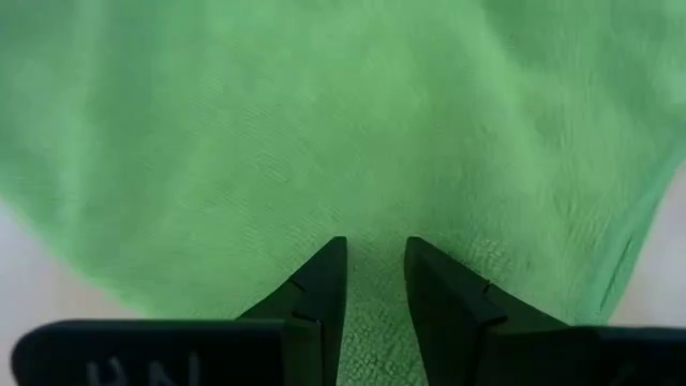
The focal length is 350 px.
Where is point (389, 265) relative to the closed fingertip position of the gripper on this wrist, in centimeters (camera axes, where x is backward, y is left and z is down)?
(-0.3, -0.4, 0.3)

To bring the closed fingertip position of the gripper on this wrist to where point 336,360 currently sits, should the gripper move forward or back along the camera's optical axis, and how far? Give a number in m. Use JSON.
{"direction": "back", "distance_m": 0.028}

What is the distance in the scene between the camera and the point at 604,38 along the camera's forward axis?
12.2 cm

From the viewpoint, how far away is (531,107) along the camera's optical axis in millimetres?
119

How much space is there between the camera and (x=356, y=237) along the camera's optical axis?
0.116 meters

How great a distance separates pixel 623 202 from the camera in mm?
109

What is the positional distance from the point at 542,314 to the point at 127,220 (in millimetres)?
135

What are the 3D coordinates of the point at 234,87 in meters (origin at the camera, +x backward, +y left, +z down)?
(-0.135, 0.044, -0.043)

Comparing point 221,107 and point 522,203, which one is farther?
point 221,107

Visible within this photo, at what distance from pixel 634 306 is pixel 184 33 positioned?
0.618 ft

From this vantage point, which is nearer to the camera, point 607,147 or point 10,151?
point 607,147

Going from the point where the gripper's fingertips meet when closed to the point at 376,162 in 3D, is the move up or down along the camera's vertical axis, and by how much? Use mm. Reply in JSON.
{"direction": "up", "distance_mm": 31}

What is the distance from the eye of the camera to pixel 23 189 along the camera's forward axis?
0.446 feet

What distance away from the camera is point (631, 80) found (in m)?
0.117

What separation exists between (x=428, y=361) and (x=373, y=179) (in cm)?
5.9

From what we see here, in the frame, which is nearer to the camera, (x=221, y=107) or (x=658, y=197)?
(x=658, y=197)

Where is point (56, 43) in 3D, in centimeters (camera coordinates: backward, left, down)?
(-15.2, 12.9, -6.8)

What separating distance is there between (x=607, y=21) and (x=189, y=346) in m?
0.160

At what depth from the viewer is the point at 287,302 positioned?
0.065m

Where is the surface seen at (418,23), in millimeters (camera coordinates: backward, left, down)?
(-131, -27, -66)

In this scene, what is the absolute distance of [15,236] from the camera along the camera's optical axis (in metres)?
0.133

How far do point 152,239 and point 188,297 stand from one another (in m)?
0.026

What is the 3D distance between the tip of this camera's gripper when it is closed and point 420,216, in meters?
0.020

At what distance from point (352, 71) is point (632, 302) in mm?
118

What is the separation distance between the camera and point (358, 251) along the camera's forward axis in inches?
4.51
